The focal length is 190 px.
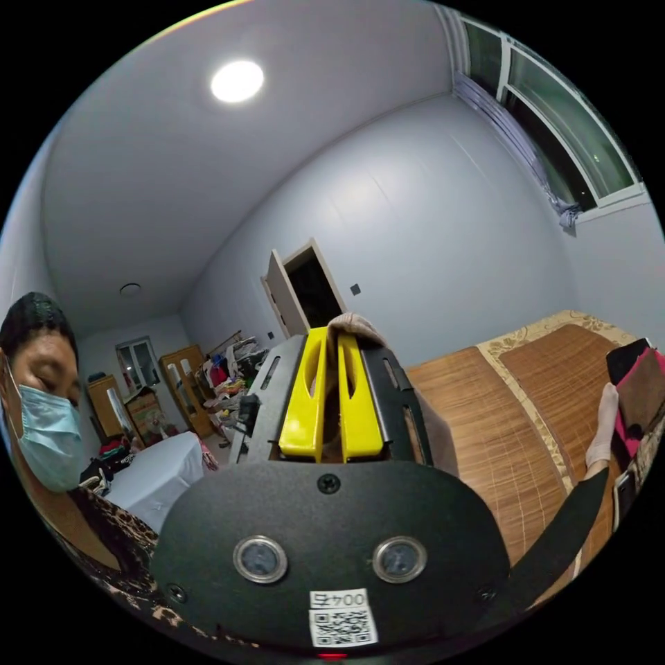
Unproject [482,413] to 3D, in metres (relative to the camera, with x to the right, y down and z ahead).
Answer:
(0.630, 0.314, 0.645)

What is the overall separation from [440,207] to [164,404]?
605.8 cm

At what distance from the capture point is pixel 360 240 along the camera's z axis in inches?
81.34

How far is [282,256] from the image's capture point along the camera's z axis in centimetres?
258.1

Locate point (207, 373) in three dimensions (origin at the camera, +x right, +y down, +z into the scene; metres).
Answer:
(-2.498, 0.676, 3.352)

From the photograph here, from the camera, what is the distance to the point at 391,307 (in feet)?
6.925

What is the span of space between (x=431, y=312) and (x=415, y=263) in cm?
55.1

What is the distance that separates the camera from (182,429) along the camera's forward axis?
3.394 meters

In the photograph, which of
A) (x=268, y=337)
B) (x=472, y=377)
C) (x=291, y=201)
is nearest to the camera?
(x=472, y=377)

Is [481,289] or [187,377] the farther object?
[187,377]

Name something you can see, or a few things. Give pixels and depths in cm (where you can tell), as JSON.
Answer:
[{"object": "sweater", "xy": [353, 324]}, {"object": "white sock", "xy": [599, 429]}, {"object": "person", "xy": [41, 409]}, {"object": "open doorway", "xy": [312, 287], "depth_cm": 278.6}]

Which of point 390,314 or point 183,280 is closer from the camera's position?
point 390,314

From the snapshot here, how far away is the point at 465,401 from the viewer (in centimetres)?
77.7

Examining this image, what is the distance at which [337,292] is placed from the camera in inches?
93.19

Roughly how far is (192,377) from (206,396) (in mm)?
707

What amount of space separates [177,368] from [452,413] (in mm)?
5048

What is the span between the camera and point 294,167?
6.877 ft

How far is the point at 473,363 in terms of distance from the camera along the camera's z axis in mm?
1034
